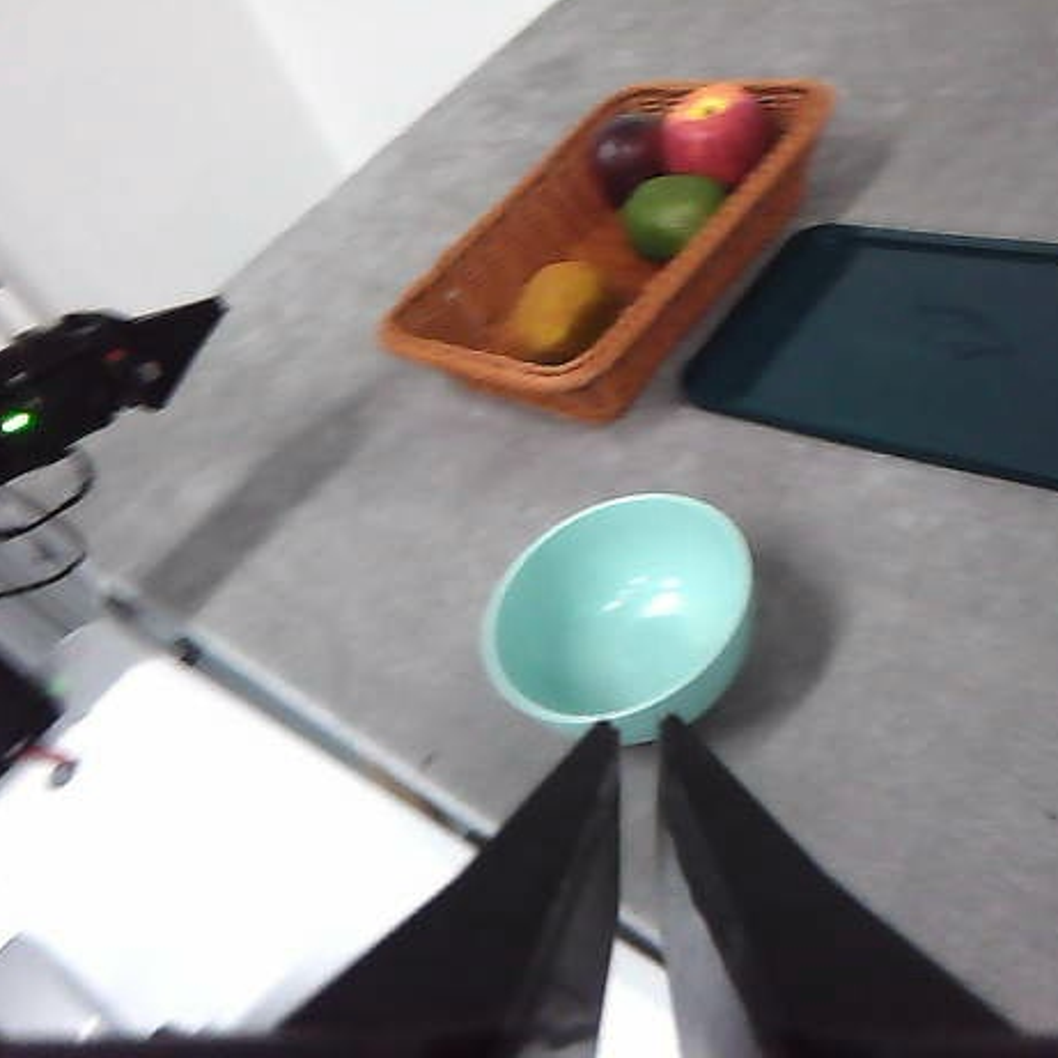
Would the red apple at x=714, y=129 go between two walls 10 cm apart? yes
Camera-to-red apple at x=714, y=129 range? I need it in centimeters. The red apple at x=714, y=129 has a depth from the camera of 64.9 cm.
